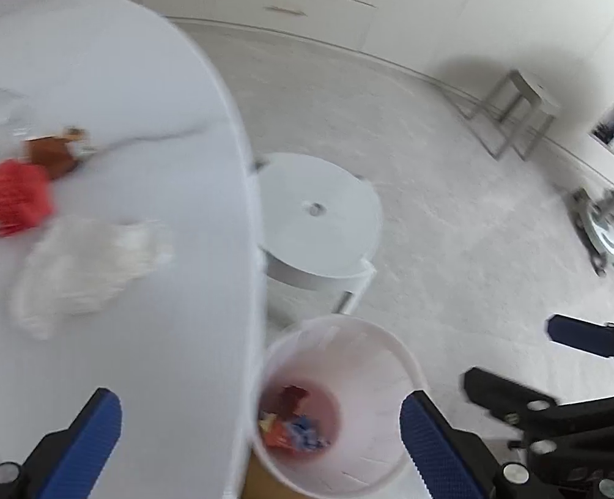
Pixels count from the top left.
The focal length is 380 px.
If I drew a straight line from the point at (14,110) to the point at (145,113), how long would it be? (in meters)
0.125

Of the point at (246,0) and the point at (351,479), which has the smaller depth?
point at (351,479)

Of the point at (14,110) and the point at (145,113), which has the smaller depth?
point at (14,110)

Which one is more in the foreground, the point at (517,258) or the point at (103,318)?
point at (103,318)

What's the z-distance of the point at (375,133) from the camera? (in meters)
1.554

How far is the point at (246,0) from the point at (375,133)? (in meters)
0.955

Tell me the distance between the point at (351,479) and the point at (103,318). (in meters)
0.424

